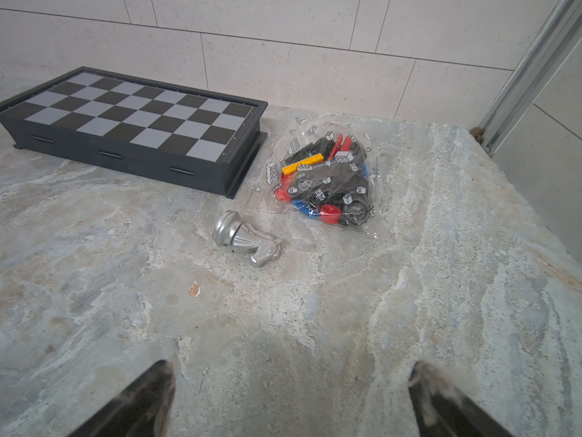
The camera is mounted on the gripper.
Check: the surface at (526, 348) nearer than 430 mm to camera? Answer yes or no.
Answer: Yes.
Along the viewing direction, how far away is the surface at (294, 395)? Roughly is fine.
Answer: 140 mm.
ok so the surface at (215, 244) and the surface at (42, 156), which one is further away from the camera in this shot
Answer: The surface at (42, 156).
